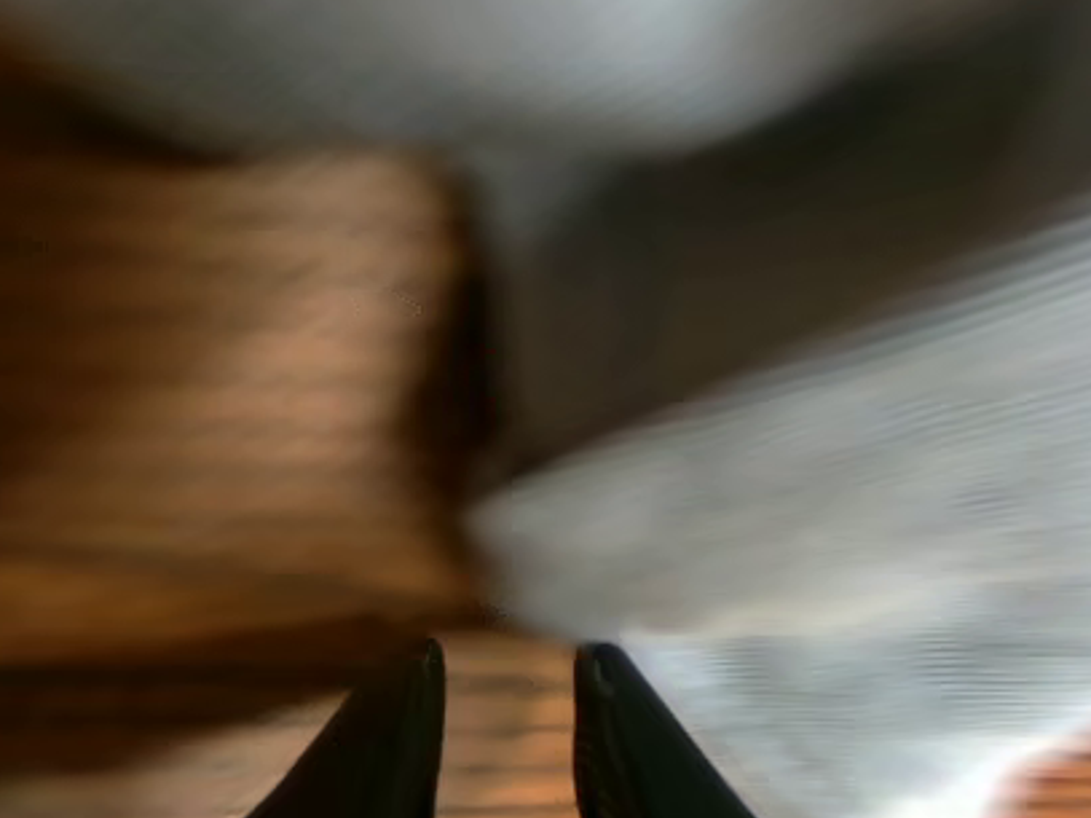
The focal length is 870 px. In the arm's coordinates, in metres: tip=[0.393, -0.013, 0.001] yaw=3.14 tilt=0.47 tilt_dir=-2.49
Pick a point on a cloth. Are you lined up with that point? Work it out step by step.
Cloth: pixel (907, 146)
Where the gripper would land: (476, 637)
Error right in the image ≈ 0.056 m
Error up in the image ≈ 0.059 m
Image right, in the arm's axes = (cos(yaw), sin(yaw)) = (cos(3.14), sin(3.14)) = (-1.000, 0.002)
Image up, in the arm's axes = (-sin(yaw), cos(yaw)) = (-0.002, -1.000)
Move = error right · image right + error up · image up = 0.056 · (-1.000, 0.002) + 0.059 · (-0.002, -1.000) = (-0.056, -0.059) m
Target = tip + move = (0.393, -0.013) + (-0.056, -0.059) = (0.337, -0.072) m
Distance to move = √((-0.056)² + (-0.059)²) = 0.081 m
Lined up (within 0.02 m)? 0.081 ≥ 0.02, so no
